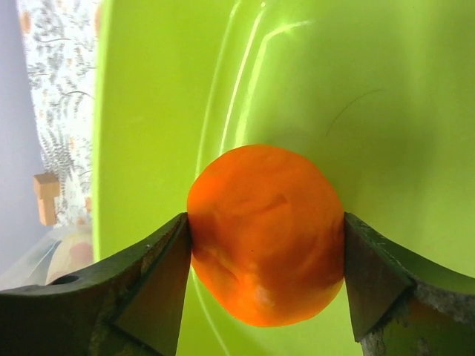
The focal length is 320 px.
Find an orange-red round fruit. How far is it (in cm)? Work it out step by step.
Position in the image: (266, 233)
Edges: (260, 145), (272, 325)
Size in the image = sqrt((272 - 260)^2 + (325 - 145)^2) = 180 px
Physical size ≈ 7.4 cm
Distance from the camera = focal length * physical size / size in the image = 320 * 7.4 / 180 = 13.2 cm
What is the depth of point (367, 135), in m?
0.158
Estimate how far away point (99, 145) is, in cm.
17.5
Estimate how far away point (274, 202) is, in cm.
12.4
